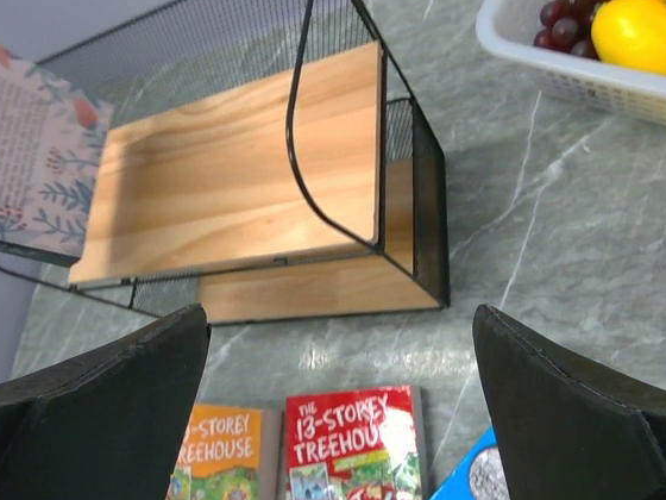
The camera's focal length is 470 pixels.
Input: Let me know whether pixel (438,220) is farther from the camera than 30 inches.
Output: No.
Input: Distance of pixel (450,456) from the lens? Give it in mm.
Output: Somewhere near 374 millimetres.
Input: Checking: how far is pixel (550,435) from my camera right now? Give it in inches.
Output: It's roughly 3.4 inches from the lens.
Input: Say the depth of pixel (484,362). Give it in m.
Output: The camera is 0.135 metres from pixel (484,362).
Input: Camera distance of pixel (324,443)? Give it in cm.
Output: Close to 41.0 centimetres.
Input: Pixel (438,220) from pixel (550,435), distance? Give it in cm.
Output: Roughly 35.0 centimetres.
